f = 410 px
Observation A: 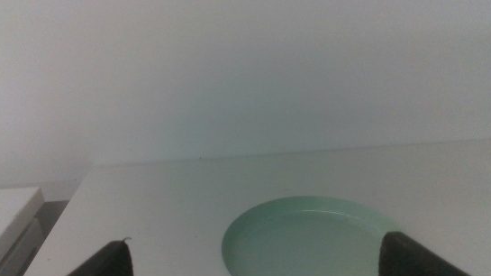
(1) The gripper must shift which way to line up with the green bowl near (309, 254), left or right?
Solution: right
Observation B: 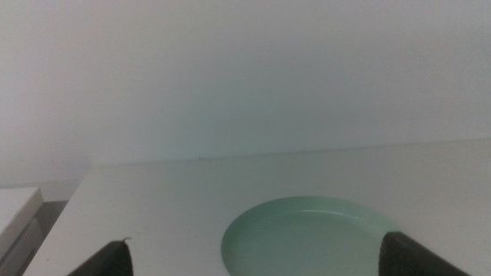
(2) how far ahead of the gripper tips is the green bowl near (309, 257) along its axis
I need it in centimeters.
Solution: 24.9
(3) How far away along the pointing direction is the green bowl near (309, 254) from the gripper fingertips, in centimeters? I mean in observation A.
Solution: 25.4
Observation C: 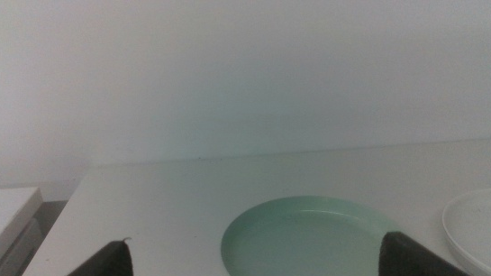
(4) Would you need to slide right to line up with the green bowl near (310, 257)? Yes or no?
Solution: Yes
